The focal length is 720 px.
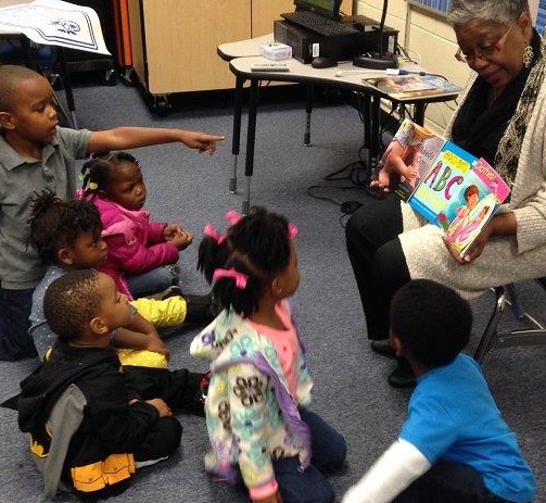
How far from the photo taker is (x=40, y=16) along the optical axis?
363 centimetres

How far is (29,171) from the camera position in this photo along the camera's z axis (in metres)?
2.20

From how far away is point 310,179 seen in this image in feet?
12.0

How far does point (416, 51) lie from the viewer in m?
3.97

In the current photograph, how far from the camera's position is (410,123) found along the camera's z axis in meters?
2.11

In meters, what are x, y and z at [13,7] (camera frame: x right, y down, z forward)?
(-1.41, -1.32, 3.97)

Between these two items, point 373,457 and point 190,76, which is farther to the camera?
point 190,76

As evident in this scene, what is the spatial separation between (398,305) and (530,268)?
679 millimetres

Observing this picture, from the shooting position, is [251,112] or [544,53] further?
[251,112]

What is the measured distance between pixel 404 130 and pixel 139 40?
2.97 meters

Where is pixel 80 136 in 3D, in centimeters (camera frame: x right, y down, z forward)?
(-62, -37, 234)

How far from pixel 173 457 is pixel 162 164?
2208mm

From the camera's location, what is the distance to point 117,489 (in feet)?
5.86

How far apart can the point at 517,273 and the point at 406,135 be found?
52 centimetres

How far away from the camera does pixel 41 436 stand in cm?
179

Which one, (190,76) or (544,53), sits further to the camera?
(190,76)

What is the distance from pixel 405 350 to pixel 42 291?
121cm

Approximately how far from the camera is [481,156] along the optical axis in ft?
6.64

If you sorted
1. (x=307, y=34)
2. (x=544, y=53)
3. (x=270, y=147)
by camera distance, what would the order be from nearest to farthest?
(x=544, y=53) → (x=307, y=34) → (x=270, y=147)

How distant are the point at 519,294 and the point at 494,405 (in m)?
1.25

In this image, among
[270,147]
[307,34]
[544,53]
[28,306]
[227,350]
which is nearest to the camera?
[227,350]

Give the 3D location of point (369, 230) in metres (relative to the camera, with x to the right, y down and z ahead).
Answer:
(0.30, -0.06, 2.22)

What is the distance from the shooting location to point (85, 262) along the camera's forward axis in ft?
7.01
